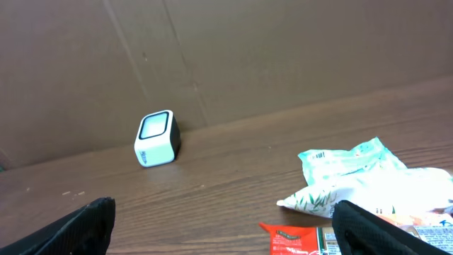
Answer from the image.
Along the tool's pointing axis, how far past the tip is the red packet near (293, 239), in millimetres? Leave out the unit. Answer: 88
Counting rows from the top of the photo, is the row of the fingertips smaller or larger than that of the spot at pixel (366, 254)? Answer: smaller
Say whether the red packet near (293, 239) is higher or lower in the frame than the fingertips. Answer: lower
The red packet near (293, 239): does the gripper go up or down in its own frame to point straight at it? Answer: down
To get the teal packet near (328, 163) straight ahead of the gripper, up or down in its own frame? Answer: down
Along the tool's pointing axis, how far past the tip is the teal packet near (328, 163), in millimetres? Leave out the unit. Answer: 215
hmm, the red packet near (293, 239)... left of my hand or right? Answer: right
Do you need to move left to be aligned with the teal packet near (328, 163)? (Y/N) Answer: N
